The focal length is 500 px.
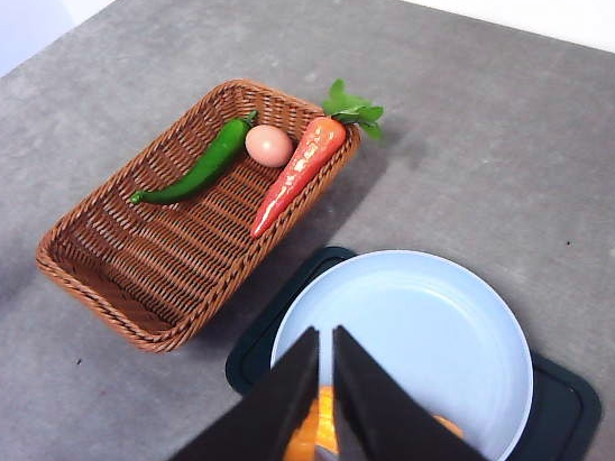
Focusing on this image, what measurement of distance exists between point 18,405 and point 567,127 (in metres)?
0.605

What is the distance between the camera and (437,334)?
42.5 cm

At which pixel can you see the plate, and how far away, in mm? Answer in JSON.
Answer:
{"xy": [415, 328], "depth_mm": 431}

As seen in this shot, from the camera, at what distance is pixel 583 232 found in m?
0.464

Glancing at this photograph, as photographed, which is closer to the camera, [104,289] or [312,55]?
[104,289]

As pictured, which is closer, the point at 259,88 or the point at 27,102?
the point at 259,88

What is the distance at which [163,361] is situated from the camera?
0.459 meters

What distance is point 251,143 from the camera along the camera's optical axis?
0.543 metres

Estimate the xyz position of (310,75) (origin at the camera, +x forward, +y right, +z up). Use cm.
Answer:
(66.7, 0.4, 20.6)

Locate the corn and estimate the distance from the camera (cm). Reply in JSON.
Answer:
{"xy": [305, 440], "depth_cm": 9.4}

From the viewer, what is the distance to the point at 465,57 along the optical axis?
63.8cm

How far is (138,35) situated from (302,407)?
0.826 metres

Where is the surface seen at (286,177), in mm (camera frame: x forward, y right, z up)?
(480, -20, 50)

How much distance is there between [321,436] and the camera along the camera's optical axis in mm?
372

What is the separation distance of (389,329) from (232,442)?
14.70 inches

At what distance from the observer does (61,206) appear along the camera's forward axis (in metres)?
0.596

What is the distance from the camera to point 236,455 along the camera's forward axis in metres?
0.071

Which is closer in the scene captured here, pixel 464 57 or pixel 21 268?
pixel 21 268

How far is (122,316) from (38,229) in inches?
9.12
